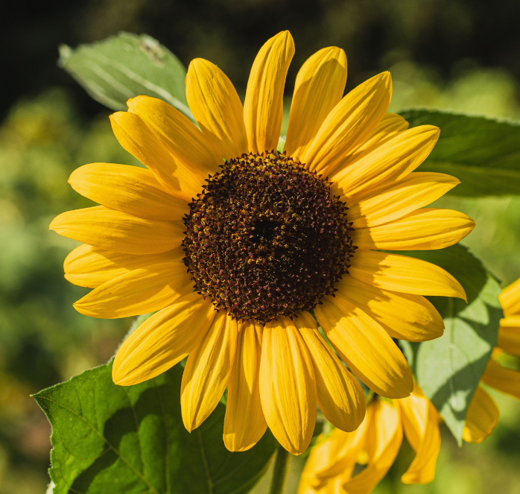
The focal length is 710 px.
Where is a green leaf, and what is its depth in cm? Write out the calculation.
Location: (459, 339)
Edge pixels: (459, 443), (468, 251)
Apparent size = √((468 - 459)² + (443 - 251)²) = 192 px
Real size ≈ 6.4 cm
Depth = focal length × real size / apparent size = 710 × 6.4 / 192 = 23.7 cm
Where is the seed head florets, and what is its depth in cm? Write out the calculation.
Location: (267, 238)
Edge pixels: (243, 318), (289, 157)
Apparent size = √((289 - 243)² + (318 - 157)²) = 167 px
Real size ≈ 5.8 cm
Depth = focal length × real size / apparent size = 710 × 5.8 / 167 = 24.7 cm
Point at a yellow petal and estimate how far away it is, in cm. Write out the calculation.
Location: (287, 386)
Edge pixels: (279, 317), (296, 453)
Apparent size = √((296 - 279)² + (453 - 317)²) = 137 px
Real size ≈ 4.2 cm
Depth = focal length × real size / apparent size = 710 × 4.2 / 137 = 21.8 cm
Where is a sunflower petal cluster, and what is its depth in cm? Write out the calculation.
Location: (282, 341)
Edge pixels: (208, 61), (306, 445)
Apparent size = √((306 - 208)² + (445 - 61)²) = 396 px
Real size ≈ 12.6 cm
Depth = focal length × real size / apparent size = 710 × 12.6 / 396 = 22.6 cm
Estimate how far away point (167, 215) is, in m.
0.237
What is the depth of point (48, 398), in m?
0.220
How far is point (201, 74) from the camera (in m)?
0.223
